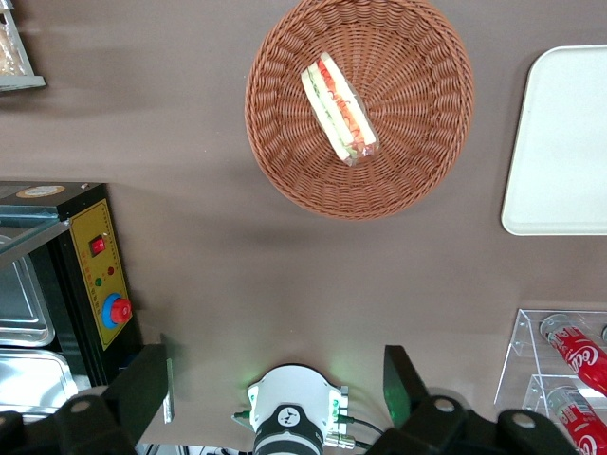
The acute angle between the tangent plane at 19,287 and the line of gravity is 84°.
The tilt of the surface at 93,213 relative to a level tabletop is 89°.
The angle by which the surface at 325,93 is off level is 46°.
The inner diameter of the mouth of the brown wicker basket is 27.5 cm.
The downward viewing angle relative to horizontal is 67°.
